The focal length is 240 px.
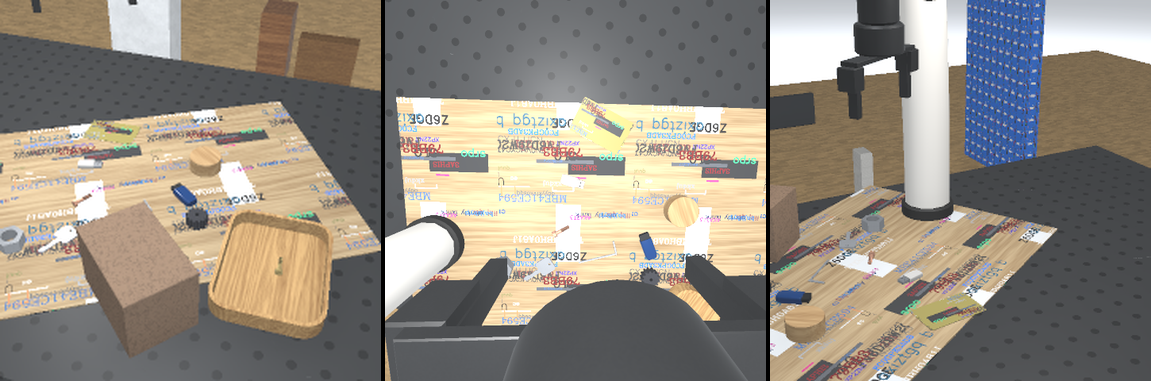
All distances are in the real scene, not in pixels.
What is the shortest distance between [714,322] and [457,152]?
396 millimetres

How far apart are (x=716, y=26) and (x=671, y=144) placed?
18.2 cm

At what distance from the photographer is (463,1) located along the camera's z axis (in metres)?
0.357

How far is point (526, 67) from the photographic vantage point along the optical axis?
1.205 feet

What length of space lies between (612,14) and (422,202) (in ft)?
1.329

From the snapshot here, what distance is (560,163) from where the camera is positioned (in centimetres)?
38.4

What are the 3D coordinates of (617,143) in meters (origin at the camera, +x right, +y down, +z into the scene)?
(0.066, -0.072, 0.377)

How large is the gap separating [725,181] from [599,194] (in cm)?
20.5

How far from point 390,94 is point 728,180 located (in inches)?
21.13

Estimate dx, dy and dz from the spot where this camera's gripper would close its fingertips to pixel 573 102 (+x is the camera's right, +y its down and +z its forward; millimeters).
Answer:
(-15, -178, 232)

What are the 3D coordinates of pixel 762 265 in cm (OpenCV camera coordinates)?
(31.9, 12.7, 40.0)

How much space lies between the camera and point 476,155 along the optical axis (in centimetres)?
38.6

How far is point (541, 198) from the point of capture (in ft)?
1.289

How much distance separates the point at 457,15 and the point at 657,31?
290 millimetres

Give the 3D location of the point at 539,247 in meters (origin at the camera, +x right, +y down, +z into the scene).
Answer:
(-0.058, 0.093, 0.404)

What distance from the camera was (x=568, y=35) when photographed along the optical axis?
359mm

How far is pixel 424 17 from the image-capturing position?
362 millimetres

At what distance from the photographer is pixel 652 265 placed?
1.326ft

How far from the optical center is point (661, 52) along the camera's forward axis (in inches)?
14.13
